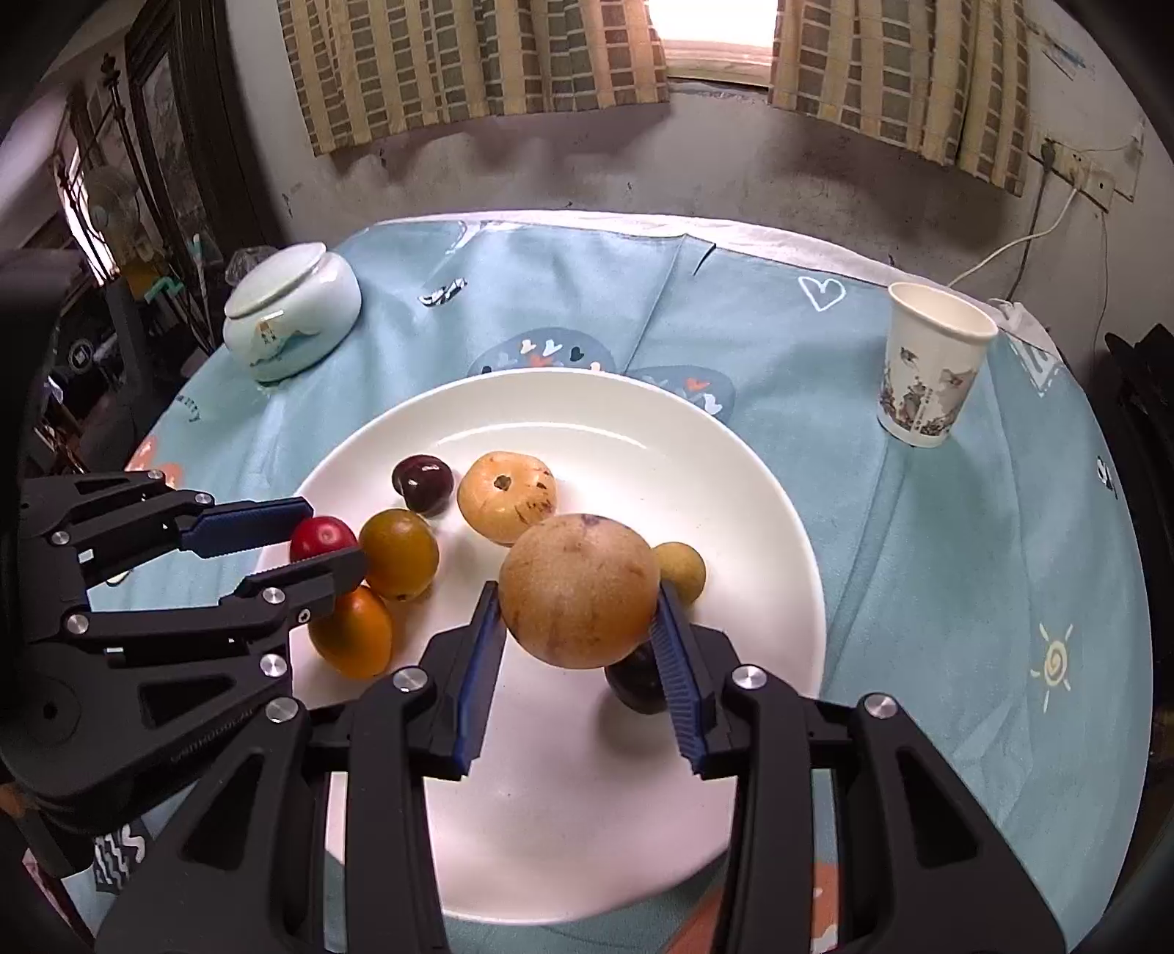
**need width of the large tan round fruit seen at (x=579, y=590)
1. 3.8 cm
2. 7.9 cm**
1

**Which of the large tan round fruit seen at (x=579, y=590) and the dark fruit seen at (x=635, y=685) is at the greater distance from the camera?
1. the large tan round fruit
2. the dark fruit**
2

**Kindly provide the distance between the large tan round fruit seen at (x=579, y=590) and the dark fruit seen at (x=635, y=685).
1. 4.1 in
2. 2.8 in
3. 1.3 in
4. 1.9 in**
2

